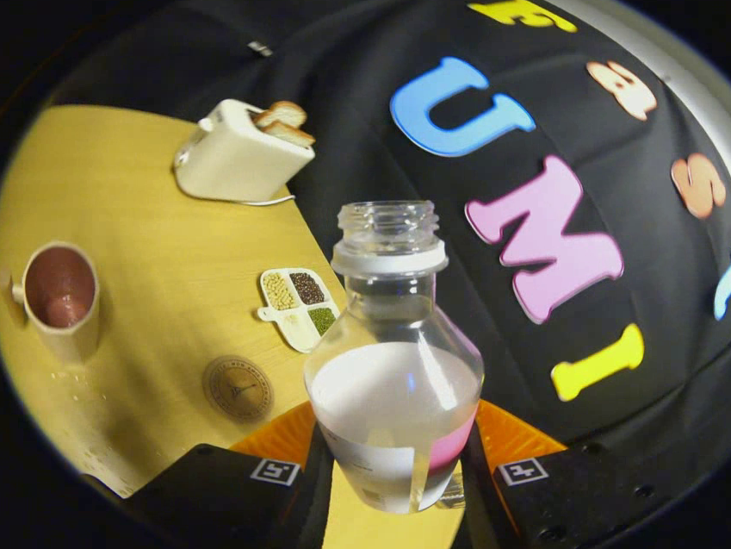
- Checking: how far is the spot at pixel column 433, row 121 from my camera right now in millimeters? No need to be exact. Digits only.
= 583
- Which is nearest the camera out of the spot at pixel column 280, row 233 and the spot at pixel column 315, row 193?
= spot at pixel column 280, row 233
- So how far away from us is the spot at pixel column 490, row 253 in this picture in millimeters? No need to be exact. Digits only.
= 599
